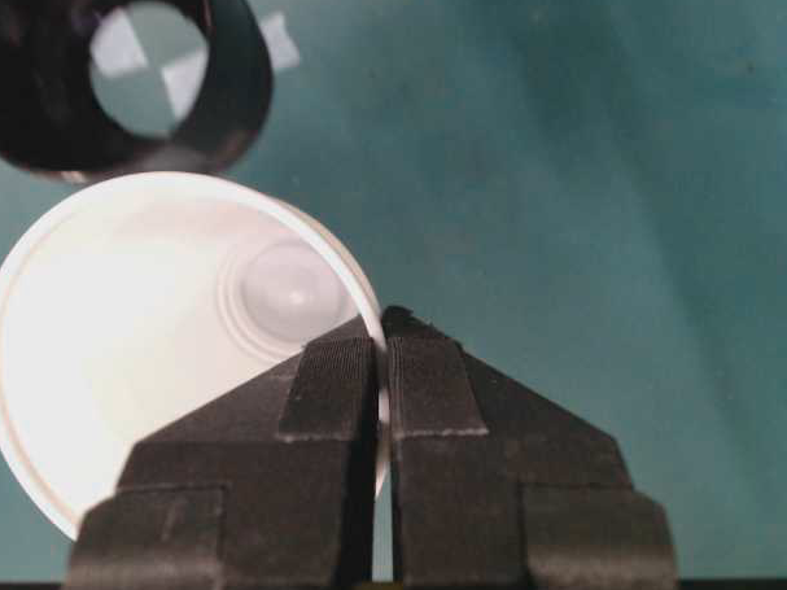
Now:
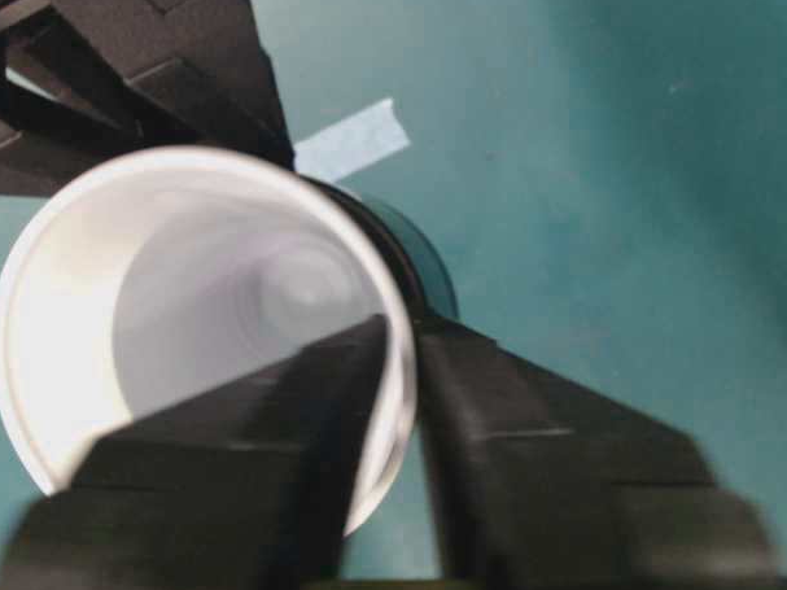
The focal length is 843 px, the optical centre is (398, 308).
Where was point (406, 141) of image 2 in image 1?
[298, 59]
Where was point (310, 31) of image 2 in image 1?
out of view
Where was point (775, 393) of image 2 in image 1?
[614, 287]
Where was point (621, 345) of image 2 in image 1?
[485, 244]
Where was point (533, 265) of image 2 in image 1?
[410, 172]
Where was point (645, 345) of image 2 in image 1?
[505, 245]
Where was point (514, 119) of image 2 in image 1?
[394, 40]
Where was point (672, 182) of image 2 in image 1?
[531, 100]
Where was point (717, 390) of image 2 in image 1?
[566, 284]
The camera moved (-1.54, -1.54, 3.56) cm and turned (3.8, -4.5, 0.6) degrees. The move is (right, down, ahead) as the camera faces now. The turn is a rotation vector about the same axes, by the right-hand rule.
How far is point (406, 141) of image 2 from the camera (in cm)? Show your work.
In image 1: (298, 59)
Lens distortion: small
With the camera's turn undone = (298, 59) rotated by (-3.8, 4.5, -0.6) degrees = (364, 121)
Shift in x = 364 - 406 = -42 px
Pixels from centre = 364 - 398 = -34 px
Depth = (focal length × move right - pixels from centre × move ahead) / shift = (843 × (-1.54) - (-34) × 3.56) / (-42) = (-1298.22 - (-121.04)) / (-42) = -1177.18 / (-42) = 28.0 cm
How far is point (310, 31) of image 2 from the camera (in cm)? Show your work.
In image 1: out of view, so can't triangulate
Depth by eye ≈ 28.4 cm
